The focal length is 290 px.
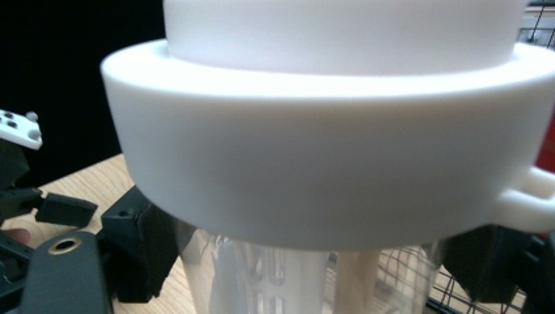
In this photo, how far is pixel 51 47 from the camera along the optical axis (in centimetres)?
74.7

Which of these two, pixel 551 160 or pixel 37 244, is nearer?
pixel 551 160

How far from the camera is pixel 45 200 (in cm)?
22.5

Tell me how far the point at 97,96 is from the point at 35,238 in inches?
30.08

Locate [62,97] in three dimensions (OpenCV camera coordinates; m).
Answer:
(-0.610, -0.168, 0.801)

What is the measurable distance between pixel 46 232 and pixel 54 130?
0.737 m

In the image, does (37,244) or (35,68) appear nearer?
(37,244)

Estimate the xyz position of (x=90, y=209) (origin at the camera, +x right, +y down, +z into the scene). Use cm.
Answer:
(-16.6, 4.8, 25.3)

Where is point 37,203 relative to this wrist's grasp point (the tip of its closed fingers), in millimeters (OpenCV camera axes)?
(-193, 29, 105)

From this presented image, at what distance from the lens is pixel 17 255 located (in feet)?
0.482

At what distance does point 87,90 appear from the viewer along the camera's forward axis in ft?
2.765

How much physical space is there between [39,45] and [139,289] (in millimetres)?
930

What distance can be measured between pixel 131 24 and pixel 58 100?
1.027ft

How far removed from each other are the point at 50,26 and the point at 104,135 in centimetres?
32.9

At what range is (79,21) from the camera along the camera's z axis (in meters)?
0.775

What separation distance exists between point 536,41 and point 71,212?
5.126ft

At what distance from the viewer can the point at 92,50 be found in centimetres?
82.0

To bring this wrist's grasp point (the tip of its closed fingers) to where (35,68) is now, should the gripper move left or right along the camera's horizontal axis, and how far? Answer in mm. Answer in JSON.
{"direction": "left", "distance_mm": 638}

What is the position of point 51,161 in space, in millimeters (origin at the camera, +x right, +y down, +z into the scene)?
(-671, 14, 841)

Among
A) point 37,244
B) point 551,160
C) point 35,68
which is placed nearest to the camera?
point 551,160

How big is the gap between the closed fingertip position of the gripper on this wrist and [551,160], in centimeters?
19.4

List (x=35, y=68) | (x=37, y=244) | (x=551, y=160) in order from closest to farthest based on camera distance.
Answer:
(x=551, y=160), (x=37, y=244), (x=35, y=68)

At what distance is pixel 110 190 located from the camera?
306 mm

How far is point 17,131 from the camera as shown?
0.563 feet

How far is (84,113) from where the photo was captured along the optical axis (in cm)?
85.8
